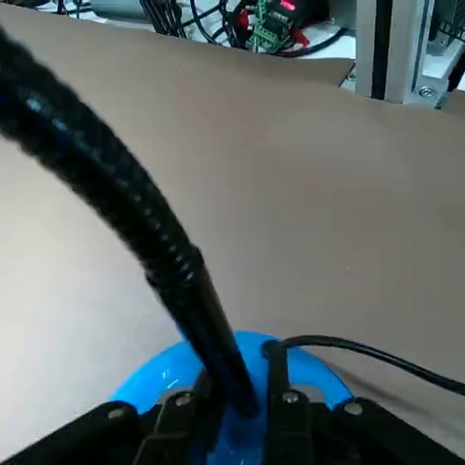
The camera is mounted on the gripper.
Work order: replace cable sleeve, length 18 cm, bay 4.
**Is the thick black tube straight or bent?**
Bent

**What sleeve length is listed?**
The listed sleeve length is 18 cm.

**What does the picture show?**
A black gripper by a round blue object and a thick black tube over a tan surface, with wires, electronics and a metal post at the top.

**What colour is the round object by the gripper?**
Bright blue

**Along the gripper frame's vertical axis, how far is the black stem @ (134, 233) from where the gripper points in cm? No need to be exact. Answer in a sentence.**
Nudge it 7 centimeters up.

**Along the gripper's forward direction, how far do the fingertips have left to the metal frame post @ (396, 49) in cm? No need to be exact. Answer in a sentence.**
I'd say 11 centimeters.

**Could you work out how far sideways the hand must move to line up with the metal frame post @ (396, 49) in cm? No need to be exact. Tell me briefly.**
9 centimeters right, approximately.

